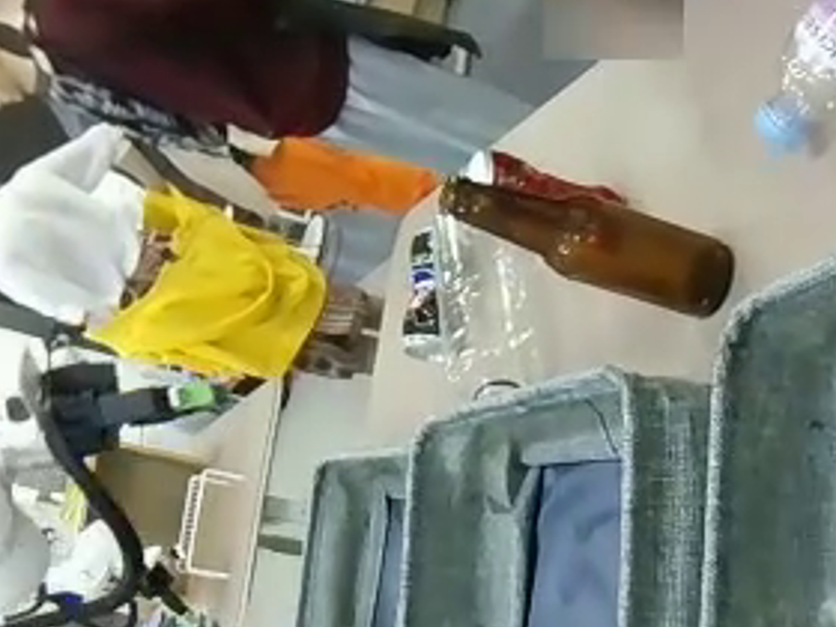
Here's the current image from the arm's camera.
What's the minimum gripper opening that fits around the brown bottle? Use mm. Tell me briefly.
Around 52mm across.
